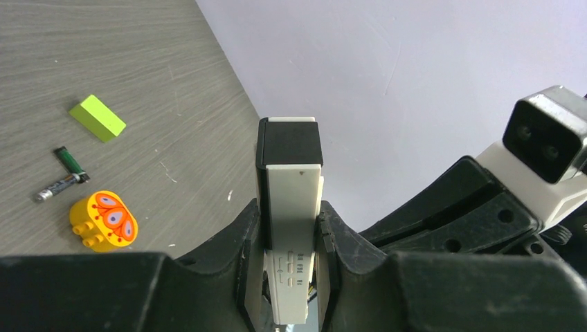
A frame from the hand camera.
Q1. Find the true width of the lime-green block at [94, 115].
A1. 33 mm

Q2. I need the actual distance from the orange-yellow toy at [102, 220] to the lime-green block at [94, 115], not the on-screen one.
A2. 123 mm

